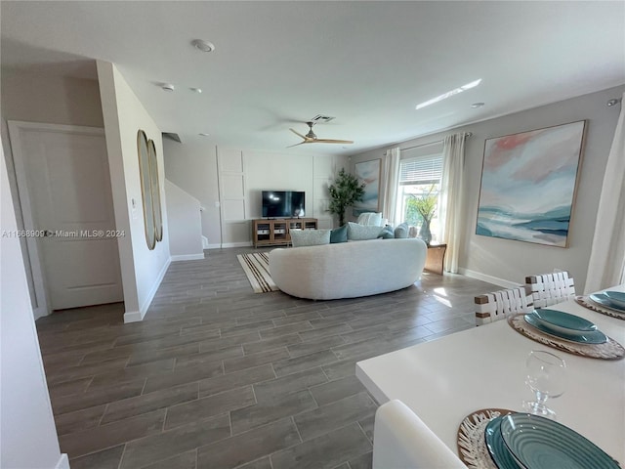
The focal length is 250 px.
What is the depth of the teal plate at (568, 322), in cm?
115.7
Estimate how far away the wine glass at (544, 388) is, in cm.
74.5
